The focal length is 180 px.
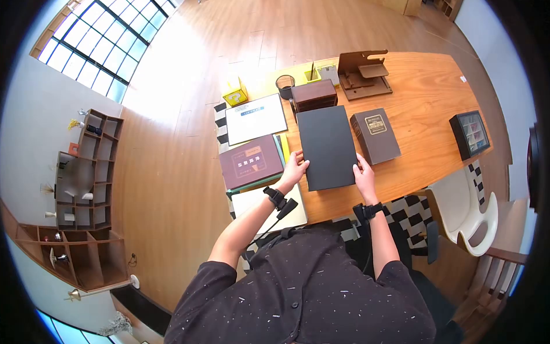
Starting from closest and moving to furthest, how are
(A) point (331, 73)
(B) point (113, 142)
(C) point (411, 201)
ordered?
(A) point (331, 73)
(C) point (411, 201)
(B) point (113, 142)

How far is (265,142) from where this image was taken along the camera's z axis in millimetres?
704

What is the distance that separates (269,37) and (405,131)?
6.393 feet

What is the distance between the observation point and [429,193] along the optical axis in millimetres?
860

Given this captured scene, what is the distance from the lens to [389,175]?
0.66m

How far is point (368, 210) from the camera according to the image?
0.43 metres

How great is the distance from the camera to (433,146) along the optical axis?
23.96 inches

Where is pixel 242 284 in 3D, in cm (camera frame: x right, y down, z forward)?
(-5.7, 20.8, 27.7)

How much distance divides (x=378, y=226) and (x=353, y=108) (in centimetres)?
56.2

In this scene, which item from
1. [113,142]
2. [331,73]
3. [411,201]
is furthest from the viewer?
[113,142]

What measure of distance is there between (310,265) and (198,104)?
198.3 cm

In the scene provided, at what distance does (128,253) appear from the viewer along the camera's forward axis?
163.0cm

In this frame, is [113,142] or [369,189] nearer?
[369,189]

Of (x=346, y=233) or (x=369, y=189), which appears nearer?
(x=369, y=189)

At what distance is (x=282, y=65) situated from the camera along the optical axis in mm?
1650

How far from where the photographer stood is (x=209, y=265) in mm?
317

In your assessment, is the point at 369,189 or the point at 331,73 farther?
the point at 331,73

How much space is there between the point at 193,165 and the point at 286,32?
6.303 feet

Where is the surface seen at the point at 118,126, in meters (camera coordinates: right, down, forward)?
(-2.701, -0.775, 2.103)

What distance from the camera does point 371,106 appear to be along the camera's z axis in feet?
2.36

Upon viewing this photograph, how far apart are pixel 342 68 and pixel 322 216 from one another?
0.69 metres

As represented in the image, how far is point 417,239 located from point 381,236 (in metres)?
1.39

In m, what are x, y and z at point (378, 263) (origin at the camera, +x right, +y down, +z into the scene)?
(0.279, 0.245, 0.370)
